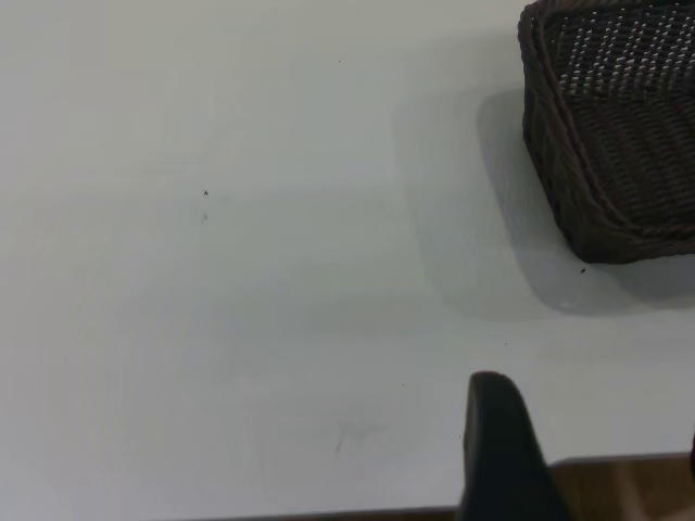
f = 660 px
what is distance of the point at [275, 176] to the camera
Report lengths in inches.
around 19.9 in
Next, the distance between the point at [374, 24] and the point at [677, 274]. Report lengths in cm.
around 32.0 cm
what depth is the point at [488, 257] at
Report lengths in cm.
around 47.6 cm
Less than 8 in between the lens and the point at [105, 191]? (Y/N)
N
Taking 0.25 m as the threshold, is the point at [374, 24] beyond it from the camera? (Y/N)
Y
